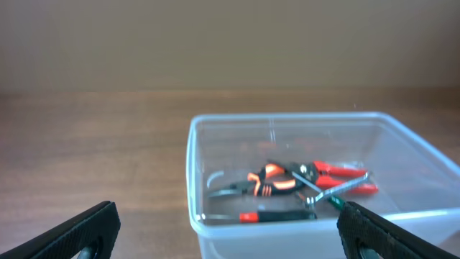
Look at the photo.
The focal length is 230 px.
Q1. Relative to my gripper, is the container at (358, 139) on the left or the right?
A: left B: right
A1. B

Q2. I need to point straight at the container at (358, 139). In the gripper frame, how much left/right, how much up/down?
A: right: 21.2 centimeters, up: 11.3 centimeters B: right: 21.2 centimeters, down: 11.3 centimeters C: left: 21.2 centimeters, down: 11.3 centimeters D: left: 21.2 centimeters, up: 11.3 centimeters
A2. B

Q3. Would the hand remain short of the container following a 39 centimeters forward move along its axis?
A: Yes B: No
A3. B

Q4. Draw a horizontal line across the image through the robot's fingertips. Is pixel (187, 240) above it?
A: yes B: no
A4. B

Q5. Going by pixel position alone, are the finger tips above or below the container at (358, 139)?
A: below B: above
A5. A

